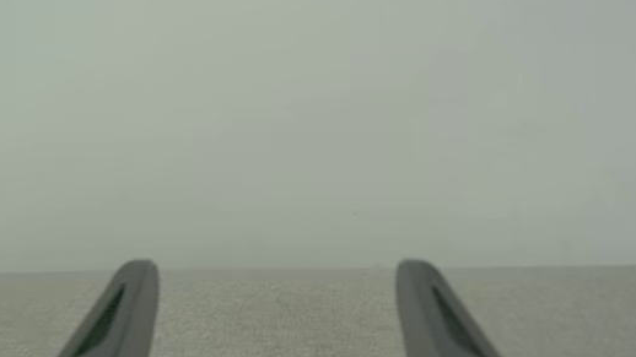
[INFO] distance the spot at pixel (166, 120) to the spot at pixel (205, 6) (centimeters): 12.1
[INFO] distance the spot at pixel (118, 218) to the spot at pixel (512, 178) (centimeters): 42.4
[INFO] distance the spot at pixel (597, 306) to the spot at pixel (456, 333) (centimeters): 36.0
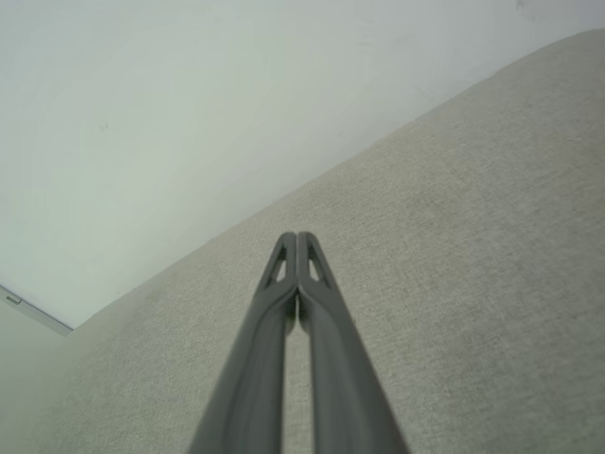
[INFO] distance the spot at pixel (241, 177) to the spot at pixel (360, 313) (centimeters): 49.3
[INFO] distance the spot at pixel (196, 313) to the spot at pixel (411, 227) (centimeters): 25.1
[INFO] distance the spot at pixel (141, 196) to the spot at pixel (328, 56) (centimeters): 49.2
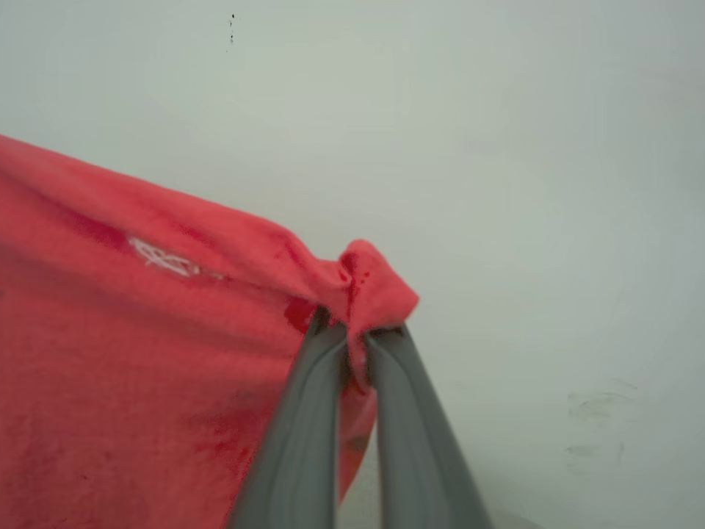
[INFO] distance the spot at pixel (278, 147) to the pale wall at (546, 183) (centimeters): 36.4
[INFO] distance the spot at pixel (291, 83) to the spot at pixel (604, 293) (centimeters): 50.8
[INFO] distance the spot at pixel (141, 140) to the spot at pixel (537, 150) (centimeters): 57.9
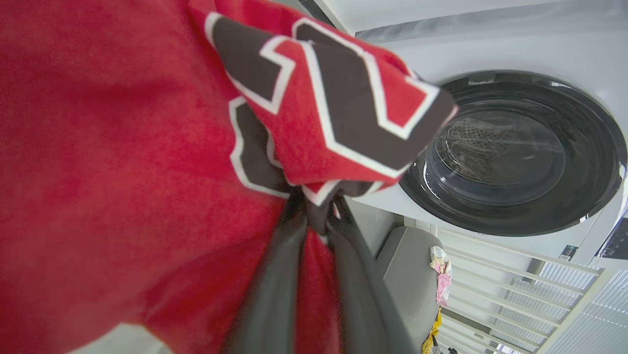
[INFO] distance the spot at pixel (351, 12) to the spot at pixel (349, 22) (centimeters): 3.5
